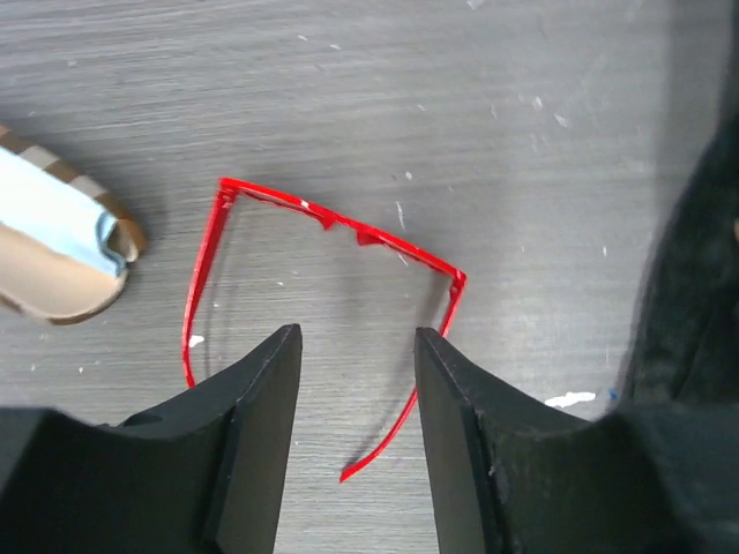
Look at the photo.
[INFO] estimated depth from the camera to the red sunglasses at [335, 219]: 11 in
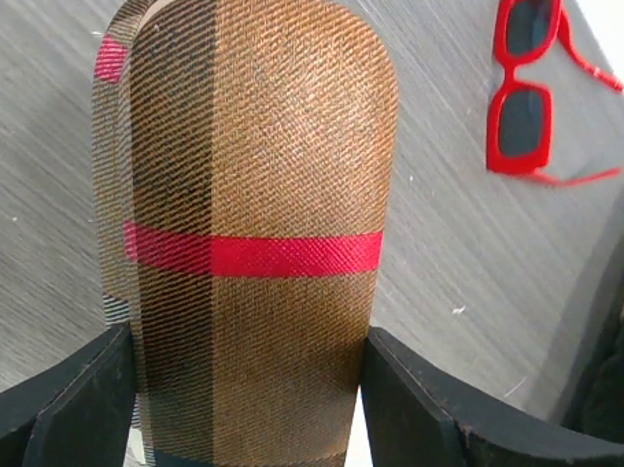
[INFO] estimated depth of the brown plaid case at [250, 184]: 4 in
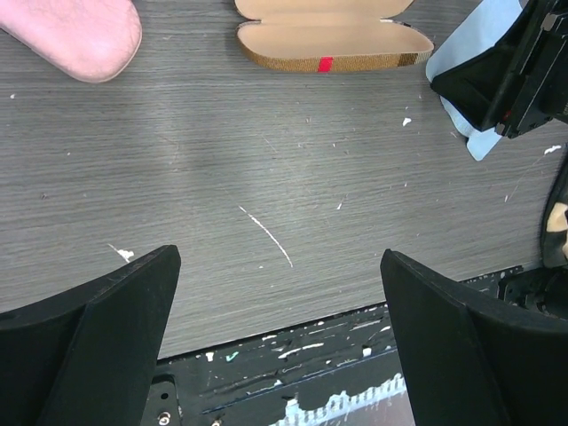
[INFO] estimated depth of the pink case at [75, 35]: 8 in
